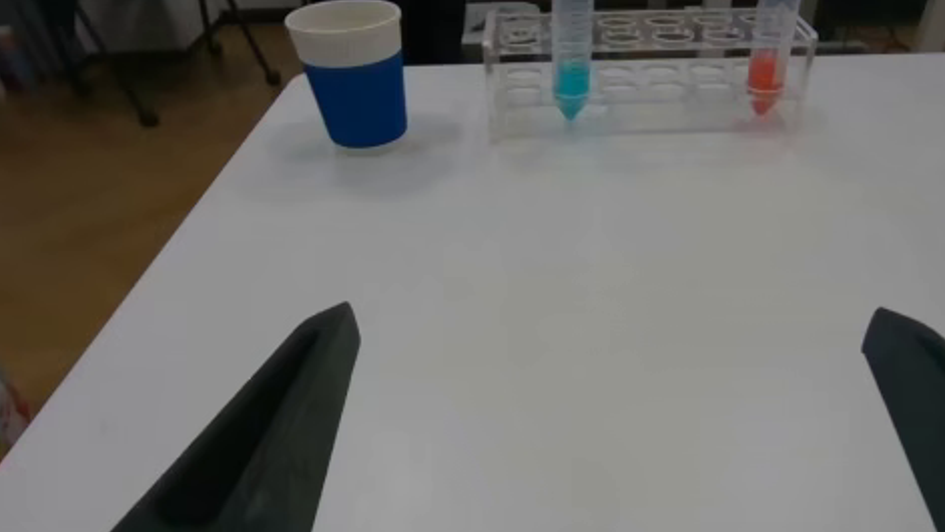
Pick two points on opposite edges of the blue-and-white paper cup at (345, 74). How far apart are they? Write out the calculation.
True size ≈ 6.4 cm
Edges: (308, 76), (403, 71)
Apparent size = √((403 - 308)² + (76 - 71)²) = 95 px
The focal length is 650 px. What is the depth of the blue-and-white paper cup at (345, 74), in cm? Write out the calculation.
Depth = focal length · true size / apparent size = 650 · 6.4 / 95 = 43.8 cm
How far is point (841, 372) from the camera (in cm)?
31.5
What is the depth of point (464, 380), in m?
0.32
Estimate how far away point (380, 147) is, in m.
0.49
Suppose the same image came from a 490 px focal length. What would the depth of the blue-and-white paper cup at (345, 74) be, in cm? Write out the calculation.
Depth = focal length · true size / apparent size = 490 · 6.4 / 95 = 33.0 cm
